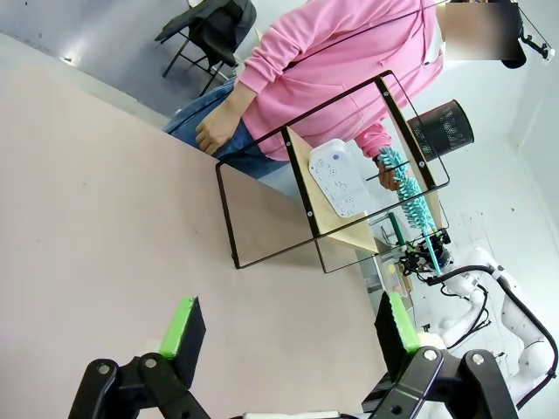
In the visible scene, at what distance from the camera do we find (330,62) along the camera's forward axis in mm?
614

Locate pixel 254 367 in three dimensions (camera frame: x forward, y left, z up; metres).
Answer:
(0.443, 0.047, -0.214)

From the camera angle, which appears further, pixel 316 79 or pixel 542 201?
pixel 542 201

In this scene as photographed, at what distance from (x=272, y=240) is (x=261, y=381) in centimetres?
31.3

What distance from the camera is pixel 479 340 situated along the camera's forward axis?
10.145 feet

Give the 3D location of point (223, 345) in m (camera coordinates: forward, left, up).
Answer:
(0.410, 0.087, -0.166)

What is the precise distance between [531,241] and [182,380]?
167.23 inches

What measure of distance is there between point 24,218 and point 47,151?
0.09 m

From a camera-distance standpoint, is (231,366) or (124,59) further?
(124,59)

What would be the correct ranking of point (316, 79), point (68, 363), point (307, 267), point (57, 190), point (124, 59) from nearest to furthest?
point (68, 363)
point (57, 190)
point (316, 79)
point (307, 267)
point (124, 59)

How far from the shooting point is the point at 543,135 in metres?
2.63

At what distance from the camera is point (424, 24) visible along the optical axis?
558 mm

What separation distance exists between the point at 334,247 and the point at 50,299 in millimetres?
929

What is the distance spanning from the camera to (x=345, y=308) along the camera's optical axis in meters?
0.92

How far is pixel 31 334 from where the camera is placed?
196 mm

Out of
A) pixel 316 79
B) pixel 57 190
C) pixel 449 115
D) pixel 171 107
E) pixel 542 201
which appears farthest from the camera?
pixel 542 201

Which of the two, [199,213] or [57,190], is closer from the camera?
[57,190]

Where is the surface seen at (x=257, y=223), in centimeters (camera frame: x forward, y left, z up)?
(64.9, 5.9, 0.4)

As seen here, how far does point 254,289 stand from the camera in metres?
0.54

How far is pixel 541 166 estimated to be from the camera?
113.92 inches

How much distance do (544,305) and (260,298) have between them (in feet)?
13.00

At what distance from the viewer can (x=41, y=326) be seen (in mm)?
208

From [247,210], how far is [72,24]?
1.41m
